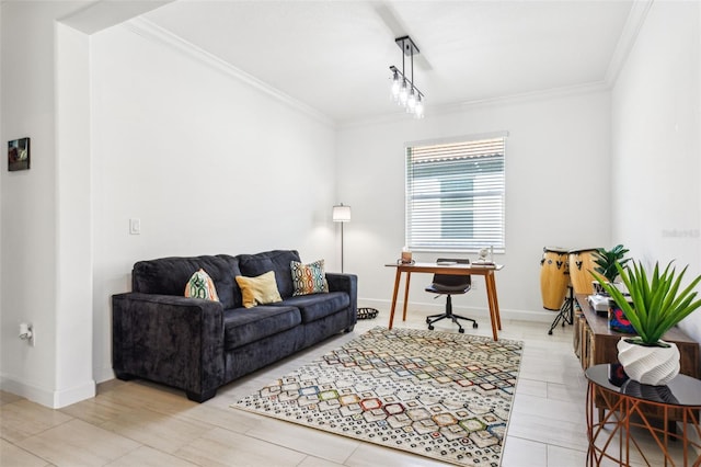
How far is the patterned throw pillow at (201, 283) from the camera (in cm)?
292.2
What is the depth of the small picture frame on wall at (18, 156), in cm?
258.2
